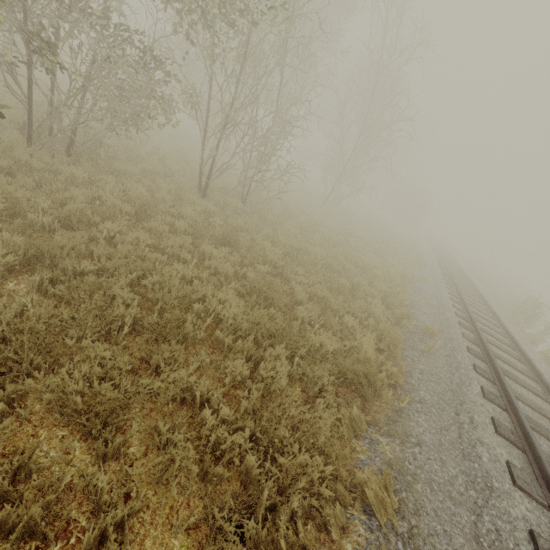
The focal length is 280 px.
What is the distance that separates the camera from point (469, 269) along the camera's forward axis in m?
26.2

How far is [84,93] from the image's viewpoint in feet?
25.2

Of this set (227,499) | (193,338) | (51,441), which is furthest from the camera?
(193,338)

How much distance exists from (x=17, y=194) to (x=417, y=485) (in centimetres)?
729

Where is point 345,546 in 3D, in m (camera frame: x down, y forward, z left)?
(2.46, 2.50, -0.64)

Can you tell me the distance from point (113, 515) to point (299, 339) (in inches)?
127

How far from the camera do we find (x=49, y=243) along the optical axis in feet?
12.7

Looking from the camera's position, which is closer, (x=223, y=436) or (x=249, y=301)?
(x=223, y=436)

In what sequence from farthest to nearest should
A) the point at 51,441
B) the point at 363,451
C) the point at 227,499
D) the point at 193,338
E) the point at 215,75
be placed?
the point at 215,75 → the point at 193,338 → the point at 363,451 → the point at 51,441 → the point at 227,499

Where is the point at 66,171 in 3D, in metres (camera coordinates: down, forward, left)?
(-2.41, 6.39, 4.84)

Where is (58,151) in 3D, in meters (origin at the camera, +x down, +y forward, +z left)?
(-3.54, 7.90, 6.21)

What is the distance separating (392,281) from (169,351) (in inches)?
368

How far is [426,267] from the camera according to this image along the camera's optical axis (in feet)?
55.2

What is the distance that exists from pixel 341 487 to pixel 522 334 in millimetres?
15434

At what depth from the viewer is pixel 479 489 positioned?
346cm

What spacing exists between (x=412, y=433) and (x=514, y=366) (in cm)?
585

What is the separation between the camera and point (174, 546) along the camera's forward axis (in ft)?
7.50

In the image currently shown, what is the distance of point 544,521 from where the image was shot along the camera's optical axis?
3342mm

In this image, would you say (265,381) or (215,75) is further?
(215,75)

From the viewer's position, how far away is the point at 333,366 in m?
4.49

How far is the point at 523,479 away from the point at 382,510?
2495mm

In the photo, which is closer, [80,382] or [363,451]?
[80,382]

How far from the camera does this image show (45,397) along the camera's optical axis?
2307mm
